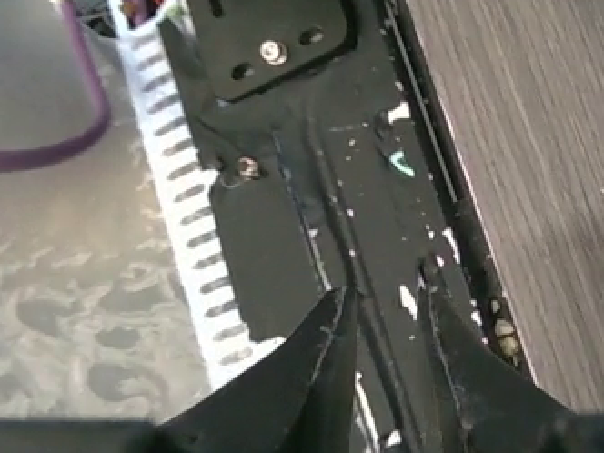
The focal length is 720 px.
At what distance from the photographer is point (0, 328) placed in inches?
15.24

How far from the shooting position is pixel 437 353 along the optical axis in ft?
0.356

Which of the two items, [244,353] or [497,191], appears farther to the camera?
[244,353]

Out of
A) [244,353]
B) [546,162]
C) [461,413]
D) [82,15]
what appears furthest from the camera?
[82,15]

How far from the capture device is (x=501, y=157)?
10.47 inches

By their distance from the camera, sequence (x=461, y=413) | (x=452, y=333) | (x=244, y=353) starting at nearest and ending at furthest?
(x=461, y=413) < (x=452, y=333) < (x=244, y=353)

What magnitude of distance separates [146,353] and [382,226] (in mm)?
132

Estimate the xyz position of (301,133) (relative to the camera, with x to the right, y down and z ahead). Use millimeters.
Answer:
(0, -39, 307)

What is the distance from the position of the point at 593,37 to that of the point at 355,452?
18.7cm

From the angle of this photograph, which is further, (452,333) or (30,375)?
(30,375)

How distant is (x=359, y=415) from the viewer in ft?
0.953

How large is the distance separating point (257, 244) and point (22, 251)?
0.140m

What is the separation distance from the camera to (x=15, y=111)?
0.389 meters

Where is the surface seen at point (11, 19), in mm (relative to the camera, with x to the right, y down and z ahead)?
(-150, -108, 392)

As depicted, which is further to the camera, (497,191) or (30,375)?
(30,375)

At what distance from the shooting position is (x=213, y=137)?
0.325 meters

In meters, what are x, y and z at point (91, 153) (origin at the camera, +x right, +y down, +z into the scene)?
(-0.101, -0.035, 0.362)

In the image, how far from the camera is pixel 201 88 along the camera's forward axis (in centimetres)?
32.9

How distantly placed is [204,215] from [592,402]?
18.2 cm

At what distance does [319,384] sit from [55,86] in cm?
31.9

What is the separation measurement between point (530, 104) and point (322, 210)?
9.5cm

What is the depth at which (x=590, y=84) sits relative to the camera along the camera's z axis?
0.250 metres

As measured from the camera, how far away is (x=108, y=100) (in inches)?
14.11
